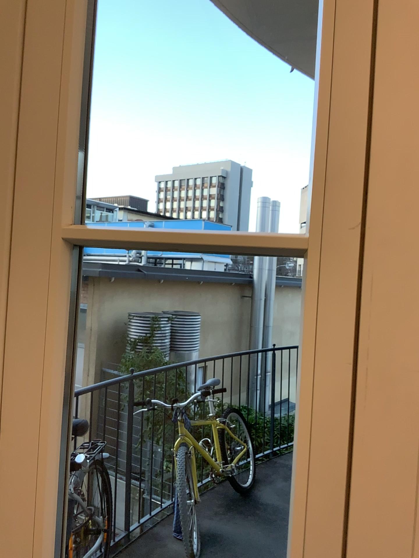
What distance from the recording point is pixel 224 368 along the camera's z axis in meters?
2.90

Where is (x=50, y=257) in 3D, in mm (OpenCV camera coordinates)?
(-242, -24, 712)

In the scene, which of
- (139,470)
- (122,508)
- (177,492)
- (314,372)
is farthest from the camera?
(177,492)

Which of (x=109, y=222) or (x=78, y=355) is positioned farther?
(x=109, y=222)

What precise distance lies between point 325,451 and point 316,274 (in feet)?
0.75

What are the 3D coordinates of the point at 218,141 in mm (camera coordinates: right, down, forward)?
(55, -759, 2697)

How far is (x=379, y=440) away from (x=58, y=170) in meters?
0.59

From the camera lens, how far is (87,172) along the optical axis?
1461mm

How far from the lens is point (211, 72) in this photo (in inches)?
98.1

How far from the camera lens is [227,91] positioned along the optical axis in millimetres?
2793

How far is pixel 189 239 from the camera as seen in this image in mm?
644

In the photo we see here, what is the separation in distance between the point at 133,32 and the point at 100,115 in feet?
1.13

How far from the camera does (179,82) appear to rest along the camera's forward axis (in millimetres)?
2039

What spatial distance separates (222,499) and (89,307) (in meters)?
2.46

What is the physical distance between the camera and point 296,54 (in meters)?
3.85

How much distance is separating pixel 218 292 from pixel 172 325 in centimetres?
75

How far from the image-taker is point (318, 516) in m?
0.60

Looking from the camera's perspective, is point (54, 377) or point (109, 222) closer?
point (54, 377)

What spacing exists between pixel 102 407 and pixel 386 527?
3.69ft

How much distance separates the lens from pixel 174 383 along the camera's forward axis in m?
2.23

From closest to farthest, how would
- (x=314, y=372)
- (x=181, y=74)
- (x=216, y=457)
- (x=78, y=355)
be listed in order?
(x=314, y=372) < (x=78, y=355) < (x=181, y=74) < (x=216, y=457)

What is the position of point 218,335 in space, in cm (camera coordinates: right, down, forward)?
(6, 39, 288)

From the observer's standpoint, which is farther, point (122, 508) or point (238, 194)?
point (238, 194)
